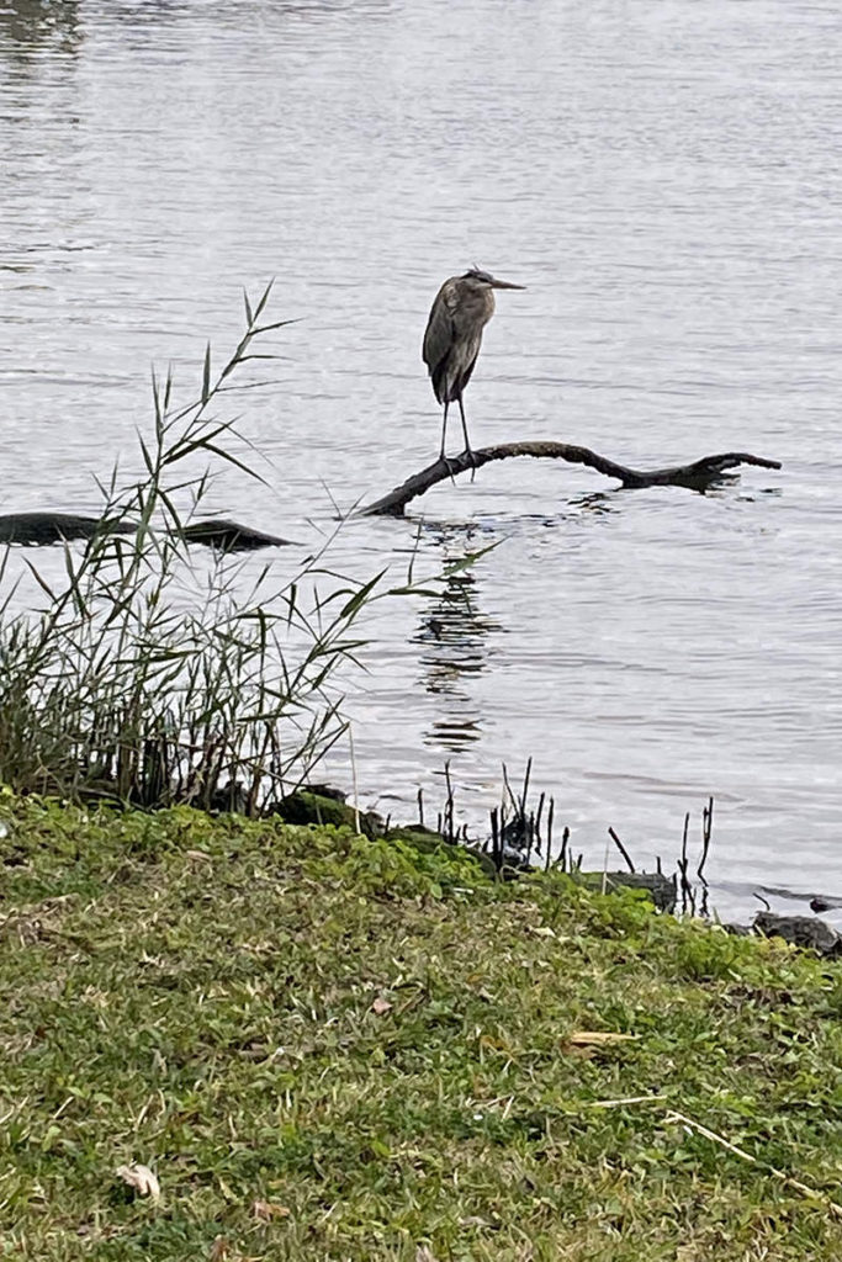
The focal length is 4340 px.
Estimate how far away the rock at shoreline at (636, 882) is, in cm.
1350.8
